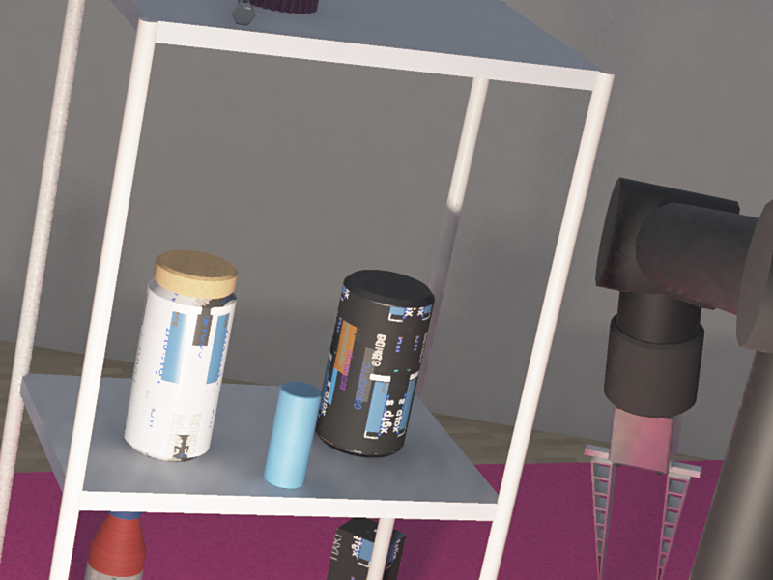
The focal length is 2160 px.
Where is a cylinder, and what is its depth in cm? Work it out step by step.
Pixel: (292, 435)
Opposite edges: (281, 488), (302, 382)
Apparent size = sqrt((302 - 281)^2 + (488 - 382)^2) = 108 px
Physical size: about 7.3 cm
Depth = focal length * physical size / apparent size = 2160 * 7.3 / 108 = 146.0 cm
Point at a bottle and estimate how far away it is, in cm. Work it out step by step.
Pixel: (117, 548)
Opposite edges: (90, 545), (145, 545)
Apparent size = 145 - 90 = 55 px
Physical size: about 4.6 cm
Depth = focal length * physical size / apparent size = 2160 * 4.6 / 55 = 180.7 cm
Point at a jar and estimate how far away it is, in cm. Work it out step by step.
Pixel: (181, 356)
Opposite edges: (163, 460), (198, 252)
Apparent size = sqrt((198 - 163)^2 + (460 - 252)^2) = 211 px
Physical size: about 14.3 cm
Depth = focal length * physical size / apparent size = 2160 * 14.3 / 211 = 146.4 cm
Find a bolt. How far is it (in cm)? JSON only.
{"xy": [243, 13], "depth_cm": 133.0}
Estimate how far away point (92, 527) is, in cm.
208.8
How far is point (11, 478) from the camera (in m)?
1.59
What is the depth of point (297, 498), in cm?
145.4
